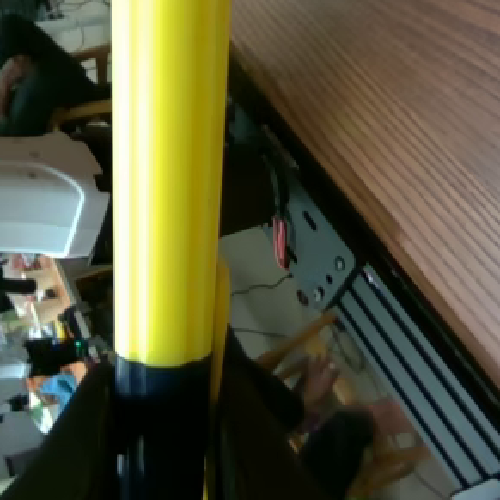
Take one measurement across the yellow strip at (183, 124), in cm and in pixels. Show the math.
True span ≈ 1.3 cm
Endpoints: (114, 124), (222, 124)
Span in pixels = 222 - 114 = 108 px
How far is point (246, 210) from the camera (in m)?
0.399
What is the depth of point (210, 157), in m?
0.066
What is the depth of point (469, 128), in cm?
27.8
